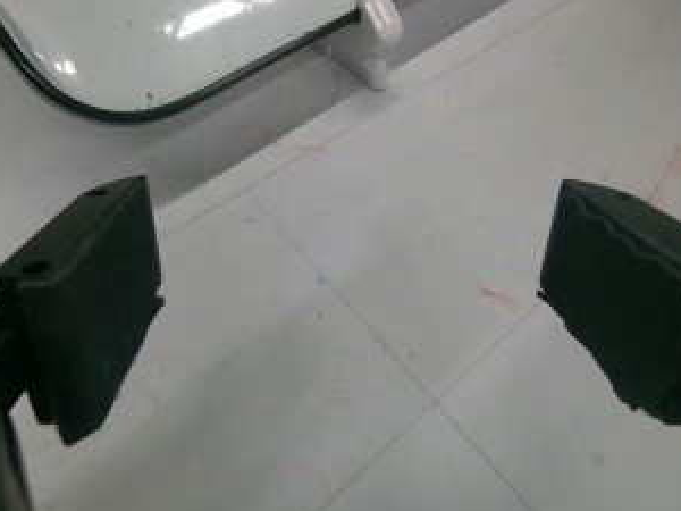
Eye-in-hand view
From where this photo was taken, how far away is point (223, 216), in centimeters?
about 16.5 centimeters

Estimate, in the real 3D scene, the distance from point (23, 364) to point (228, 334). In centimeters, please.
about 7.9 centimeters

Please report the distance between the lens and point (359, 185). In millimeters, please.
about 179 millimeters

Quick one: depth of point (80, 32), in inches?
about 5.1 inches

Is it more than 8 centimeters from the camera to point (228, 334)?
yes

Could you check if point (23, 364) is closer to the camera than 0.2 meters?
yes

